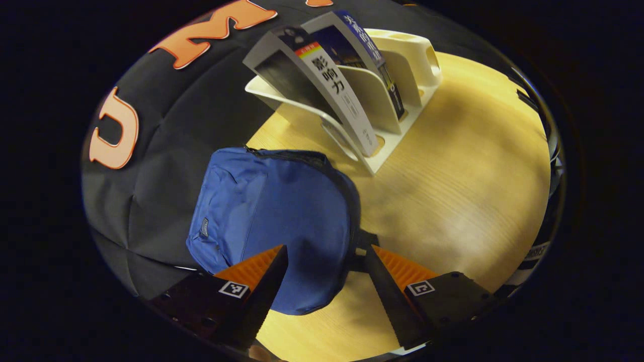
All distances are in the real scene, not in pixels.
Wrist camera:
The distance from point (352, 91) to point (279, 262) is 0.22 m.
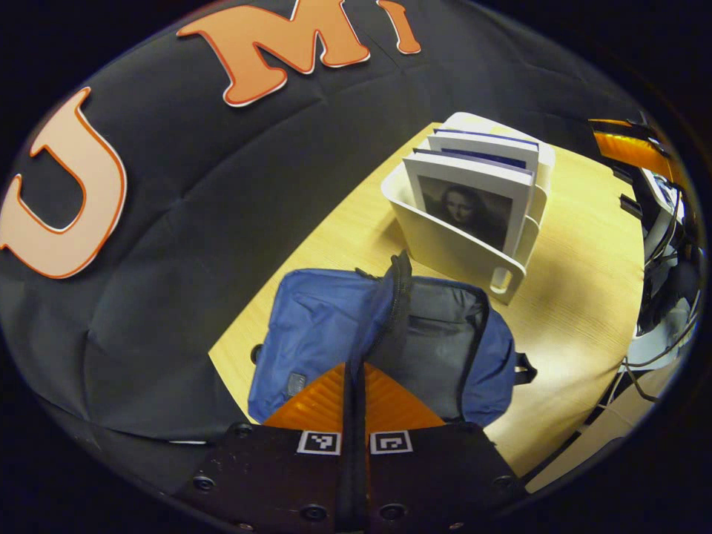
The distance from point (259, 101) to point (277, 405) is 0.54 m.
